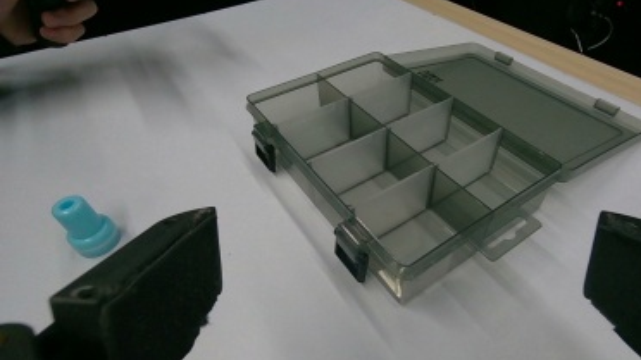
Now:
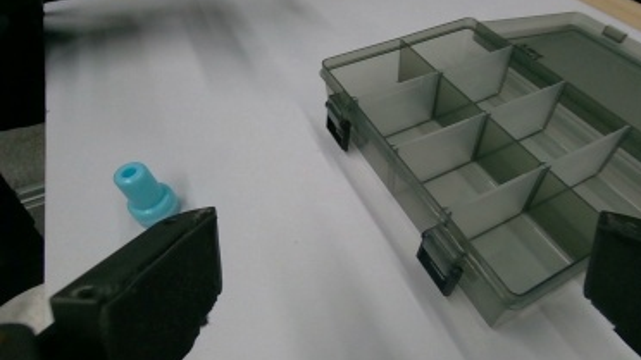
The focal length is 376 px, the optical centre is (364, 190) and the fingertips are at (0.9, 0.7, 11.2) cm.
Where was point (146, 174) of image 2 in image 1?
[84, 205]
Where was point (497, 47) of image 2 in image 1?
[399, 74]
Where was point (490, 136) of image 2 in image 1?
[394, 148]
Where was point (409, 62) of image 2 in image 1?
[326, 93]
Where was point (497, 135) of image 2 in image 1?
[399, 145]
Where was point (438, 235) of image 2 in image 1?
[346, 229]
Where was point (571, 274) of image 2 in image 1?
[455, 246]
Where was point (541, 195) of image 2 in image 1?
[440, 192]
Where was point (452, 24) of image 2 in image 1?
[361, 59]
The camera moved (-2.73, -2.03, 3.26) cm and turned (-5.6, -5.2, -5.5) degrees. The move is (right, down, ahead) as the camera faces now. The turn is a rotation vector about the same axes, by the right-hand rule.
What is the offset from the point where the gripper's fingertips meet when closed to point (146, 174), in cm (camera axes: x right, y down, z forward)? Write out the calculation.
In image 1: (84, 205)
Lens distortion: small
Without the rotation = (84, 205) rotated by (5.6, 5.2, 5.5) degrees = (134, 145)
Disparity in y = 145 − 174 = -29 px
Pixels from centre = 145 − 190 = -45 px
Depth = (focal length × move down − pixels from centre × move ahead) ÷ disparity = (376 × (-2.03) − (-45) × 3.26) ÷ (-29) = (-763.28 − (-146.7)) ÷ (-29) = -616.58 ÷ (-29) = 21.3 cm
Right of the camera = (x − centre x) × depth ÷ focal length = (146 − 364) × 21.3 ÷ 376 = -12.3 cm
Down from the camera = (y − centre y) × depth ÷ focal length = (174 − 190) × 21.3 ÷ 376 = -0.9 cm
Offset = (right, down, depth) − fingertips = (-12.3, -0.9, 21.3) − (0.9, 0.7, 11.2) = (-13.2, -1.6, 10.1) cm
Would closing now pinch that exact spot? no
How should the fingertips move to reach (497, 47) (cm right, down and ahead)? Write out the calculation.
In image 1: (399, 74)
Lens distortion: small
Without the rotation = (399, 74) rotated by (5.6, 5.2, 5.5) degrees = (449, 36)
Disparity in x = 449 − 497 = -48 px
Pixels from centre = 449 − 364 = 85 px
Depth = (focal length × move right − pixels from centre × move ahead) ÷ disparity = (376 × (-2.73) − 85 × 3.26) ÷ (-48) = (-1026.48 − 277.1) ÷ (-48) = -1303.58 ÷ (-48) = 27.2 cm
Right of the camera = (x − centre x) × depth ÷ focal length = (497 − 364) × 27.2 ÷ 376 = 9.6 cm
Down from the camera = (y − centre y) × depth ÷ focal length = (47 − 190) × 27.2 ÷ 376 = -10.3 cm
Offset = (right, down, depth) − fingertips = (9.6, -10.3, 27.2) − (0.9, 0.7, 11.2) = (8.7, -11.0, 16.0) cm
Would closing now pinch that exact spot? no
